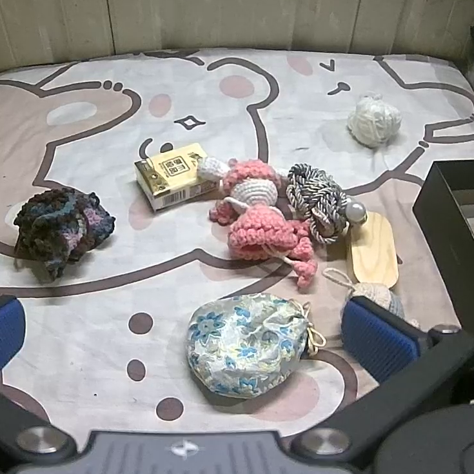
### Which is the far one, the floral pouch at 247,344 or the pink crocheted doll at 250,184? Reply in plain English.
Probably the pink crocheted doll.

### Is the floral pouch at 247,344 more than 4.1 centimetres in width?
Yes.

### how far the pink crocheted doll at 250,184 from the floral pouch at 247,344
(in centimeters) A rough figure will do. Reply in plain English.
Just about 16 centimetres.

